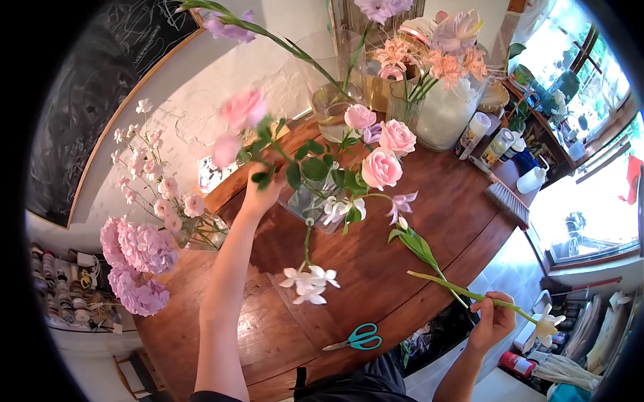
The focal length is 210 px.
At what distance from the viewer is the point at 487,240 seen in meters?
0.60

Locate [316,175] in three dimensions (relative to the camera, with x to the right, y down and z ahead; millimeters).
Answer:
(-35, -54, 303)

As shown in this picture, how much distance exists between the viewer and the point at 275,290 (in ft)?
2.14

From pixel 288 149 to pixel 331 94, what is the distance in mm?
286

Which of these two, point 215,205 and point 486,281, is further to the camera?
point 486,281

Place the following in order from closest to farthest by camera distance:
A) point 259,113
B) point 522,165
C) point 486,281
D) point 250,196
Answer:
point 259,113, point 250,196, point 522,165, point 486,281

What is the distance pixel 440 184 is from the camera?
2.247 feet

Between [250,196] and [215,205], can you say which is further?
[215,205]

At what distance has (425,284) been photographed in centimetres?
59.4

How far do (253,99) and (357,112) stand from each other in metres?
0.20

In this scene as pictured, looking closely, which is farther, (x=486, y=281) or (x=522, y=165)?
(x=486, y=281)

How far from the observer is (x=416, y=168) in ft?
2.30

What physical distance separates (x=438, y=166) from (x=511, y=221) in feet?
1.24

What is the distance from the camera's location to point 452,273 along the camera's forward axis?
0.58 metres

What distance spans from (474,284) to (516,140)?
1.14m

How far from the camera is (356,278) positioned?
2.058ft

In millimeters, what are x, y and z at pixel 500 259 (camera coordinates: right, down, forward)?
(1232, 374, 1208)

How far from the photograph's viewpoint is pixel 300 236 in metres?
0.70

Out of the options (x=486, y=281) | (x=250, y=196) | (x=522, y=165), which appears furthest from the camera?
(x=486, y=281)

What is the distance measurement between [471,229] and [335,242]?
486 millimetres

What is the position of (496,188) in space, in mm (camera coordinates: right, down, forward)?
(585, -85, 609)

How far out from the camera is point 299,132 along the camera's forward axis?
0.82 m

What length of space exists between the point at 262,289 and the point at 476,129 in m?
0.91
